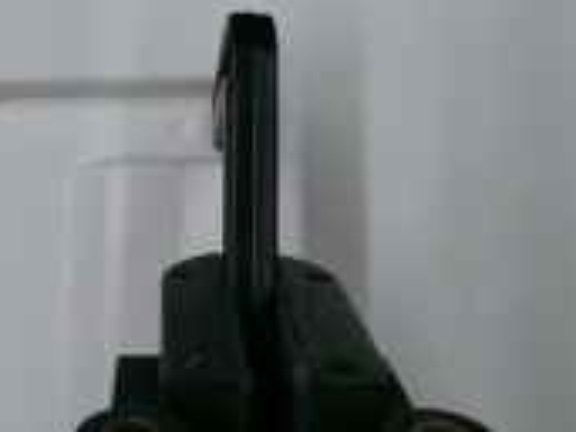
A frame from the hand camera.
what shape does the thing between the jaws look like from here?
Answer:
it looks like a long, thin upright bar.
distance the spot at (x=250, y=143) and the spot at (x=469, y=194)
Measure in cm.
Answer:
~5.4 centimeters
Find the distance between the spot at (x=469, y=194) and the camera. Measure in cm.
Answer:
Close to 13.4 centimeters.
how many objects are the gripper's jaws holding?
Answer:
the jaws are holding one object.
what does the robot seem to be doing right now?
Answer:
holding a thin dark object
